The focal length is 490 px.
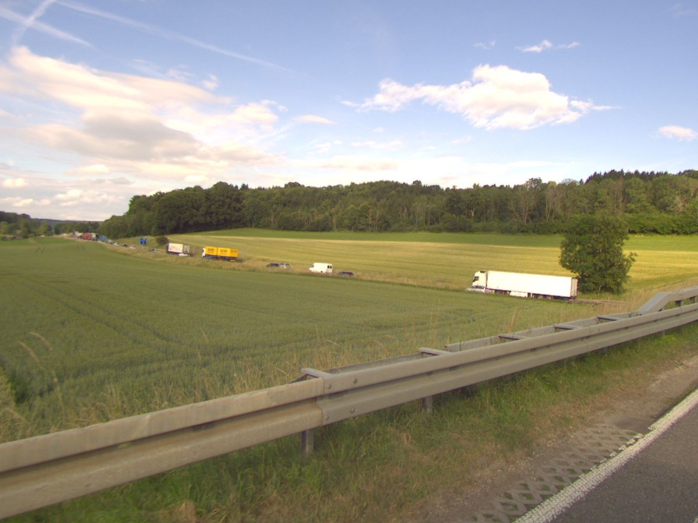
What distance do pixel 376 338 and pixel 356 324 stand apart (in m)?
7.13

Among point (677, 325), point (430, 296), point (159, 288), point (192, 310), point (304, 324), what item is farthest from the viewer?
point (430, 296)

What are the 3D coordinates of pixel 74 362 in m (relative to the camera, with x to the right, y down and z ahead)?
(-12.73, 4.50, 22.31)

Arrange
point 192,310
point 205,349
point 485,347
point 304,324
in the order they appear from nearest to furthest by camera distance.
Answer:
1. point 205,349
2. point 485,347
3. point 304,324
4. point 192,310

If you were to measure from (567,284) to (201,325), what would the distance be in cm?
5846

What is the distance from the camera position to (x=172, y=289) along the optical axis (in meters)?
59.5

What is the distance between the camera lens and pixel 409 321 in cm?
4241

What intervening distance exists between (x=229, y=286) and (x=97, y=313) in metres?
30.7

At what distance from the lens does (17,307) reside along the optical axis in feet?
121

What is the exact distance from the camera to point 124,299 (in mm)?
45618

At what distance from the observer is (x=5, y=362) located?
23.7 metres

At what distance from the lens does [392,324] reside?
40358 millimetres

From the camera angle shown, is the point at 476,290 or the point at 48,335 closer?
the point at 48,335

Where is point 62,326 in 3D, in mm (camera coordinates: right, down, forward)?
(-18347, 3998, 30747)

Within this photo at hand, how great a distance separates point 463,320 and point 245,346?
934 inches

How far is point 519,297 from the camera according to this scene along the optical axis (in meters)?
70.0

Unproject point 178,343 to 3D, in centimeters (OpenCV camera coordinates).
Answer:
(-1060, 489, 3000)

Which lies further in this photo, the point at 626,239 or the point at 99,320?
the point at 626,239

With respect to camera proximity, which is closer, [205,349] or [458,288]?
[205,349]

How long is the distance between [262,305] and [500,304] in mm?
28883

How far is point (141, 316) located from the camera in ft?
119

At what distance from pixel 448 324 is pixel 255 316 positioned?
55.3ft

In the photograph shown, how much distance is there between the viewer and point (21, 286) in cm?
4917
